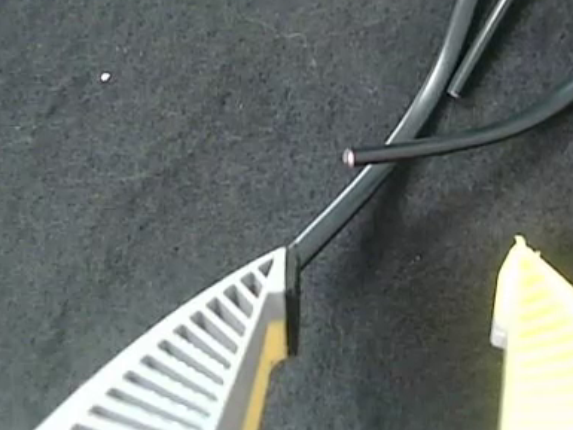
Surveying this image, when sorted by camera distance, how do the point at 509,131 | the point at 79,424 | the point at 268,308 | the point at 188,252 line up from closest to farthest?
the point at 79,424
the point at 268,308
the point at 509,131
the point at 188,252

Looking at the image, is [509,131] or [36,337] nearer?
[509,131]

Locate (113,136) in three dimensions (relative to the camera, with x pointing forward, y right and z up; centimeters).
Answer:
(16.4, -4.1, 1.9)

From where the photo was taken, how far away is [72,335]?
0.16m

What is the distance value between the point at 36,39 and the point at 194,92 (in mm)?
47

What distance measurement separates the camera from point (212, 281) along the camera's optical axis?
6.05 inches

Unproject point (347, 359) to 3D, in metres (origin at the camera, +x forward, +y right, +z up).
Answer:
(0.143, 0.013, -0.030)

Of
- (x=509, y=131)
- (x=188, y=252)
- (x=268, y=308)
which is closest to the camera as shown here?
(x=268, y=308)

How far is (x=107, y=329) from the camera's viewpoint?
0.16 meters

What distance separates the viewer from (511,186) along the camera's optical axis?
0.13 metres

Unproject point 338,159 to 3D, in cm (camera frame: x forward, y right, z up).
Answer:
(14.6, 1.1, 1.2)

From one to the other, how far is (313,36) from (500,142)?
1.87 inches

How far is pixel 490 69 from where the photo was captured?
13.7 cm

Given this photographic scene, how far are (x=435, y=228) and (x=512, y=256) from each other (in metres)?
0.02

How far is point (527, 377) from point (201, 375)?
45 mm

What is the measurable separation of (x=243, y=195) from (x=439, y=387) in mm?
58

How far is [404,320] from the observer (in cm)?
14.0

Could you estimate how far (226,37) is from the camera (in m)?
0.16

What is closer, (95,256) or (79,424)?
(79,424)

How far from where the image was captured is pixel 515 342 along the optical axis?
0.10 m

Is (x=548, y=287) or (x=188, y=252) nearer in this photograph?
(x=548, y=287)

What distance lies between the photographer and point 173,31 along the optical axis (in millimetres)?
160

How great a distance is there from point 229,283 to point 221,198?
4.3cm
